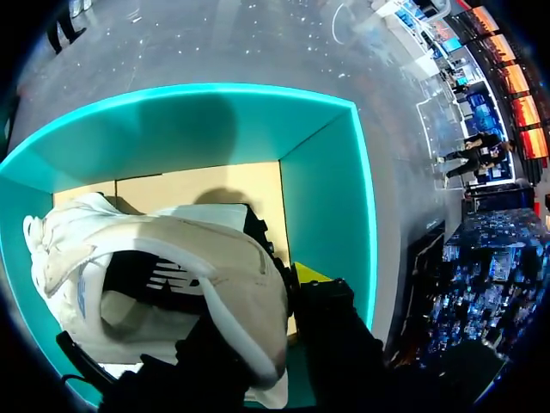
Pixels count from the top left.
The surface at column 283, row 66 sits 26.0 centimeters from the camera.
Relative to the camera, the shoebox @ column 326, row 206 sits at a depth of 14.6 centimeters.
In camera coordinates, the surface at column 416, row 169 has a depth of 170.8 centimeters.
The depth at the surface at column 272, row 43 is 25.7 centimeters.
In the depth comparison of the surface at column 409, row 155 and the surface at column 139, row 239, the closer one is the surface at column 139, row 239.
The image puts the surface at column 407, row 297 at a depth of 157.2 centimeters.
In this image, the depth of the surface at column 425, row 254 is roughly 165.8 centimeters.
